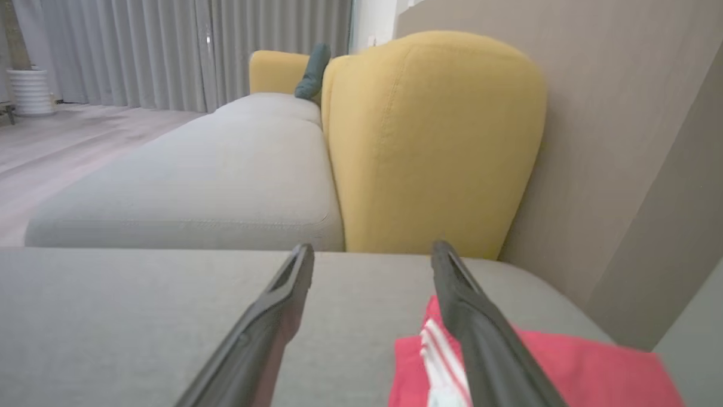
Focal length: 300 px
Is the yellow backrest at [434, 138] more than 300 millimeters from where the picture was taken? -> Yes.
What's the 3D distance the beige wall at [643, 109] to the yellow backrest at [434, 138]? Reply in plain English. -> Looks like 267 millimeters.
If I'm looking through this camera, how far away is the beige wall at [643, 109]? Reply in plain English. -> I'd say 364 millimeters.
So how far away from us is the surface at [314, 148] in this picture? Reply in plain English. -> It's roughly 1033 millimeters from the lens.
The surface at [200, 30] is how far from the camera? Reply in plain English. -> 3138 millimeters from the camera.
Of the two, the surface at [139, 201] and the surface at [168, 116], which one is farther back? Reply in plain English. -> The surface at [168, 116] sits farther back.
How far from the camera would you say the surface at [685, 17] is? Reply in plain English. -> 321 millimeters, roughly.
